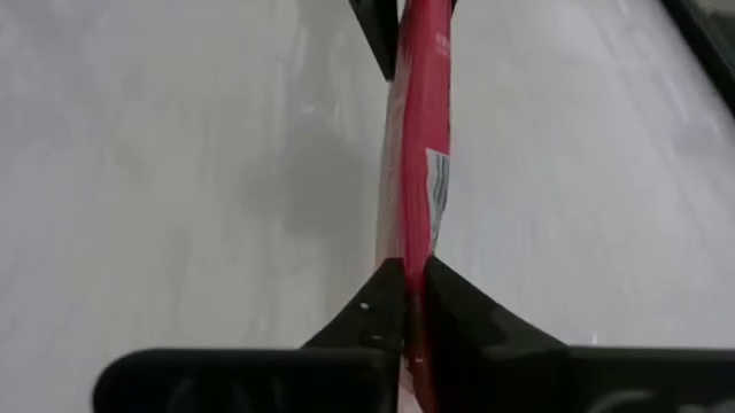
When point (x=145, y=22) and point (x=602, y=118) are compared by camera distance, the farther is point (x=602, y=118).
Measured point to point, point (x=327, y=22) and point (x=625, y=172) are 0.260 m apart.
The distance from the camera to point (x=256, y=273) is 0.205 m.
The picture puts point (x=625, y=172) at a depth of 0.284 m.
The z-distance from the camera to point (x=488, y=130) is 0.278 m.
